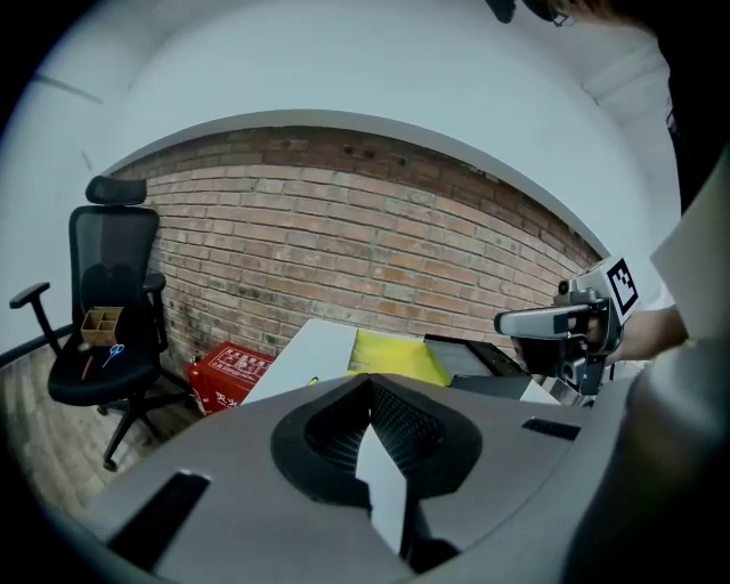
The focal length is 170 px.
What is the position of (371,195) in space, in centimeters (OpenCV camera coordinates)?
(1.8, -32.7, 54.0)

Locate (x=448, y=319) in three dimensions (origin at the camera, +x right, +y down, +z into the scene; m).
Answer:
(0.324, 0.111, 0.631)

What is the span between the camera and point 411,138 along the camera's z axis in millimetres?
435

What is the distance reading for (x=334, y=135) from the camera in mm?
487

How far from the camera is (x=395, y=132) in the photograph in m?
0.423

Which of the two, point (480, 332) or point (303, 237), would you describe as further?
point (480, 332)

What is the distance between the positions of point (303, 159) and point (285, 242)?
311mm

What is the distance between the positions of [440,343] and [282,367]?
0.426 m

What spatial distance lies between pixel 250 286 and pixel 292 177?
43.7cm

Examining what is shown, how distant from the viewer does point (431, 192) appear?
539 millimetres

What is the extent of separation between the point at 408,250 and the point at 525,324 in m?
0.474

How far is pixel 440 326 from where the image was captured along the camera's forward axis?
0.636 meters

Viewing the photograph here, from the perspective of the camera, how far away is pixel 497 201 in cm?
54.0

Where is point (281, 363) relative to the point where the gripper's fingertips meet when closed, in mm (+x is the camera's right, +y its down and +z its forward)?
(-197, 106, 235)

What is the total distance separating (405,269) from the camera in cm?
59.2

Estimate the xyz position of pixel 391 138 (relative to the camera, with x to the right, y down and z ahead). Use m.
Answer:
(0.092, -0.548, 0.492)

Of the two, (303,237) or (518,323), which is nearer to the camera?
(518,323)

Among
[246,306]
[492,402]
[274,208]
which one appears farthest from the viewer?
[246,306]

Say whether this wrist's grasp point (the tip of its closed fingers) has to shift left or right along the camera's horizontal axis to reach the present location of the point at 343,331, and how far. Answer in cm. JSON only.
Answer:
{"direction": "left", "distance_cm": 8.3}

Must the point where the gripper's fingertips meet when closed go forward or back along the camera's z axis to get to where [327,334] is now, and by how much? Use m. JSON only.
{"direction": "forward", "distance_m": 0.417}

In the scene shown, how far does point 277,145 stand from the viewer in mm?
488

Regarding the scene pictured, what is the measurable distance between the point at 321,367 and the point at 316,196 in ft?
1.753

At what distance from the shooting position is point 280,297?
0.603 meters

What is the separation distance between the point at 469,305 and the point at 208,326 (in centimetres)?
114.6

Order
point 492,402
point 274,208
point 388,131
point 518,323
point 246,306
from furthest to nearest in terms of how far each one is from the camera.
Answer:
point 246,306 → point 274,208 → point 388,131 → point 518,323 → point 492,402

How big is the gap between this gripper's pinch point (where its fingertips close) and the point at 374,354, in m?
0.380
